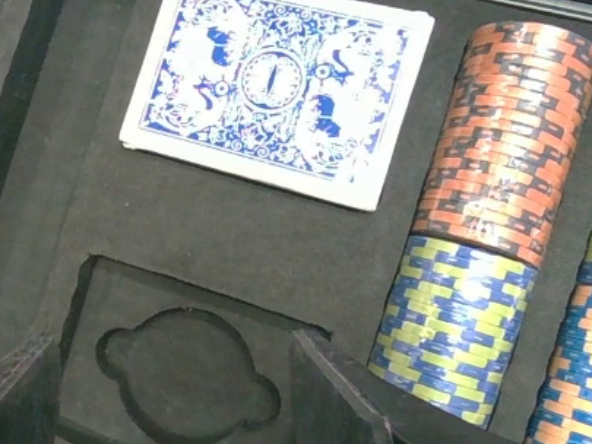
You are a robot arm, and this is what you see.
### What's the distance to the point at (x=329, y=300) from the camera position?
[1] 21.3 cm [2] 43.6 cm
1

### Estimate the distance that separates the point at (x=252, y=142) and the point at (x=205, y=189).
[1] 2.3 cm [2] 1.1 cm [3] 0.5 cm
1

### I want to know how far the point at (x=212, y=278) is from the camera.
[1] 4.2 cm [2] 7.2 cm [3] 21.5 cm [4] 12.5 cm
3

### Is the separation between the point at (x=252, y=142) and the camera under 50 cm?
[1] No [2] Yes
2

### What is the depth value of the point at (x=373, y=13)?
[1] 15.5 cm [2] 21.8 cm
2

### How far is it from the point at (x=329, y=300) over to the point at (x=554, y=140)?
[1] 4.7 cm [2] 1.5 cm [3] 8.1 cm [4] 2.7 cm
3

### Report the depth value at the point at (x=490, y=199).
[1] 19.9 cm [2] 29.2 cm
1

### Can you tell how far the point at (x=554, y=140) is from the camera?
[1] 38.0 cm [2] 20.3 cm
2

